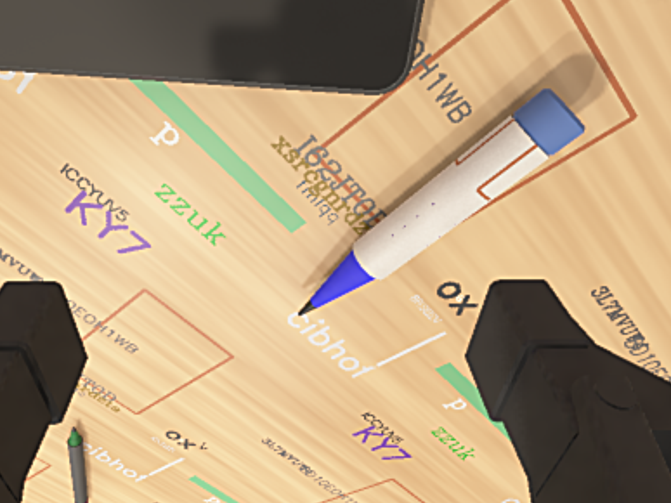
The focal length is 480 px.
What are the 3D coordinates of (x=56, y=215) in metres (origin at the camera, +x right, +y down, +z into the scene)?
(-0.109, -0.014, 0.173)

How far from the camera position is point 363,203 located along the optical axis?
16.7cm

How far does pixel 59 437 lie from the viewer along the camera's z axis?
26.6 cm

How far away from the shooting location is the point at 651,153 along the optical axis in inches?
6.09

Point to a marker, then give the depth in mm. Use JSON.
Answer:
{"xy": [455, 193], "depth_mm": 147}

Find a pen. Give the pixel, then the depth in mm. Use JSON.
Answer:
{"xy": [78, 469], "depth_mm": 271}

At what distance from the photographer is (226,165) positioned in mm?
159

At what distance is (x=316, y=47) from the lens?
0.13m

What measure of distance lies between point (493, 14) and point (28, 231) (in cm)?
17.9

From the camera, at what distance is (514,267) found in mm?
182

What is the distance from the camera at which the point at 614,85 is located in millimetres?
143

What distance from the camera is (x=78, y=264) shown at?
0.19m

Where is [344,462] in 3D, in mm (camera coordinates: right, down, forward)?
(3, 114, 263)
